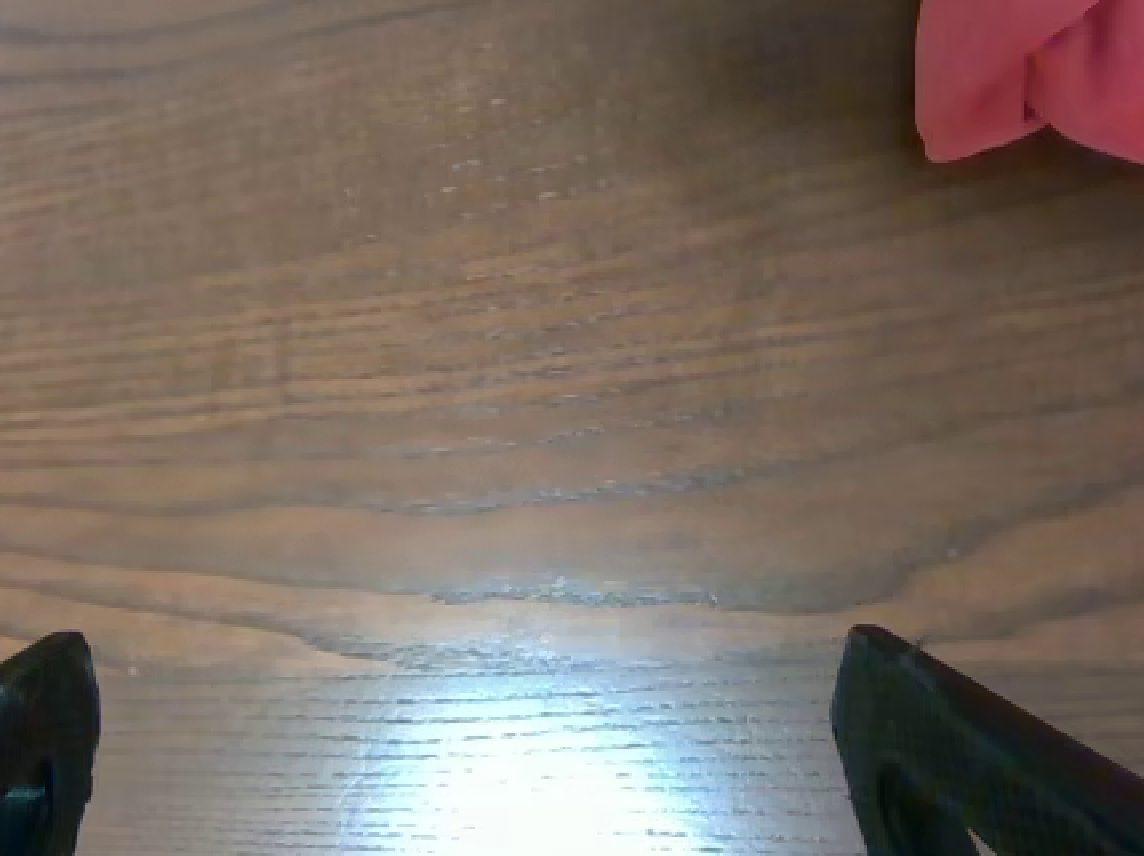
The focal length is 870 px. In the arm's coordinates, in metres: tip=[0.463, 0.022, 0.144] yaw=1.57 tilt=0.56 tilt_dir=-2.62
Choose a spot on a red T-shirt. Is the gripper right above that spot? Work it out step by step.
Red T-shirt: pixel (1068, 44)
Going straight down, the gripper lands at: (621, 538)
Error right in the image: about 0.101 m
Error up in the image: about 0.116 m
Image right, in the arm's axes = (cos(yaw), sin(yaw)) = (cos(1.57), sin(1.57)) = (0.001, 1.000)
Image up, in the arm's axes = (-sin(yaw), cos(yaw)) = (-1.000, 0.001)
Move = error right * image right + error up * image up = 0.101 * (0.001, 1.000) + 0.116 * (-1.000, 0.001) = (-0.116, 0.101) m
New position = tip + move = (0.463, 0.022) + (-0.116, 0.101) = (0.347, 0.123) m
Distance to move = sqrt((-0.116)^2 + 0.101^2) = 0.154 m
Lined up (within 0.02 m)? 0.154 >= 0.02, so no
